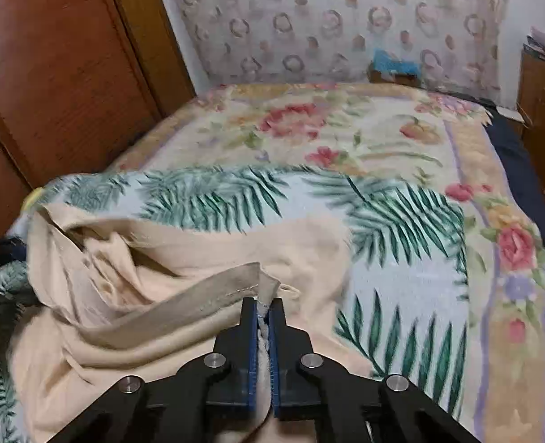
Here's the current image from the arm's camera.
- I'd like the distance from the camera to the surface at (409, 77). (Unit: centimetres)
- Depth: 127.5 centimetres.
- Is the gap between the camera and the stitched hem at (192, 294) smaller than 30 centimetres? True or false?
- True
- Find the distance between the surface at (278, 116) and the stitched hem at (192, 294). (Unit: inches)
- 36.9 inches
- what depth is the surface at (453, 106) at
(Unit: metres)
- Looks like 0.838 metres.
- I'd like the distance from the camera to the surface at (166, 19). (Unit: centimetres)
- It's about 149.9 centimetres away.
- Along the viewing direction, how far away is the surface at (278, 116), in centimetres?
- Looks like 95.7 centimetres.
